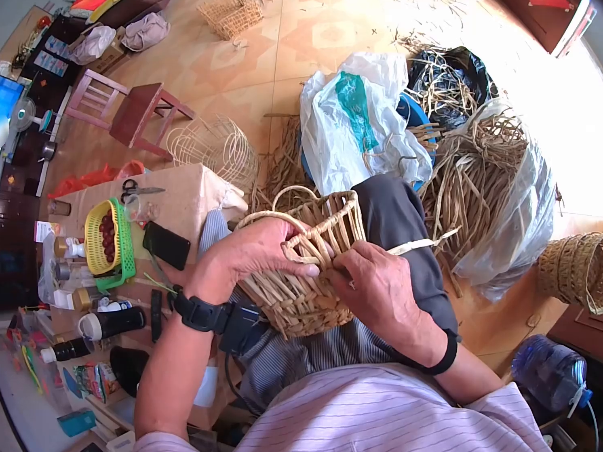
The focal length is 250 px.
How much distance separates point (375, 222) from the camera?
0.41 meters

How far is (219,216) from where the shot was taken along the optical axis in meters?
0.55

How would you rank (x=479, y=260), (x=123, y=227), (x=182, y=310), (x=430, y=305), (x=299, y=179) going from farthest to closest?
(x=299, y=179) → (x=479, y=260) → (x=123, y=227) → (x=430, y=305) → (x=182, y=310)

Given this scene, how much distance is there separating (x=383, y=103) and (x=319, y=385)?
2.506 ft

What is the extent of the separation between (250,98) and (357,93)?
54.6 cm

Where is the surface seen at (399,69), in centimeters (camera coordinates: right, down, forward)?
(33.6, -52.6, 66.6)

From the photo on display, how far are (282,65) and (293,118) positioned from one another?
0.33 m

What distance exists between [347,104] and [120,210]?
0.74 m

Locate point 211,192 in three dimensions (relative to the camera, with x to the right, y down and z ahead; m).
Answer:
(-0.221, -0.084, 0.584)

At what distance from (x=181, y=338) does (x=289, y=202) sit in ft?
2.33

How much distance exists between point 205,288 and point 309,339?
233 millimetres

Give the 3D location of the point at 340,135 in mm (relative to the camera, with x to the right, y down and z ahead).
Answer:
(119, -273, 706)

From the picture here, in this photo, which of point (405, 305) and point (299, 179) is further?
point (299, 179)

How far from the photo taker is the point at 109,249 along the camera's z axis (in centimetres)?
58.9

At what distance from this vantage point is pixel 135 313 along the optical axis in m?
0.52

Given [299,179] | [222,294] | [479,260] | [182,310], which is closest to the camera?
[182,310]

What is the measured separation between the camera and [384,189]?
0.42 meters

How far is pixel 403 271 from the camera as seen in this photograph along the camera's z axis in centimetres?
29.0

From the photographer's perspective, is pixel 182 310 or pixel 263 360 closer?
pixel 182 310

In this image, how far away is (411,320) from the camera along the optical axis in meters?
0.27

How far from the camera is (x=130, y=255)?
1.829 feet

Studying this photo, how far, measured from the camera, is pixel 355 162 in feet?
2.41

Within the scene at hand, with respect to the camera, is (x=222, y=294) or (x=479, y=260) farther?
(x=479, y=260)
